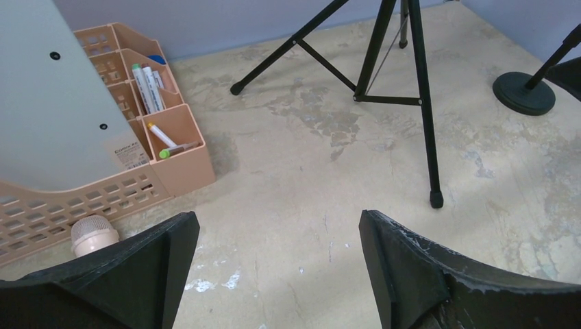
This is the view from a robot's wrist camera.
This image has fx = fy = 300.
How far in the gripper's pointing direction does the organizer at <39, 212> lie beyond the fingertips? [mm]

Around 103 millimetres.

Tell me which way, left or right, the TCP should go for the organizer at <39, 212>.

Left.

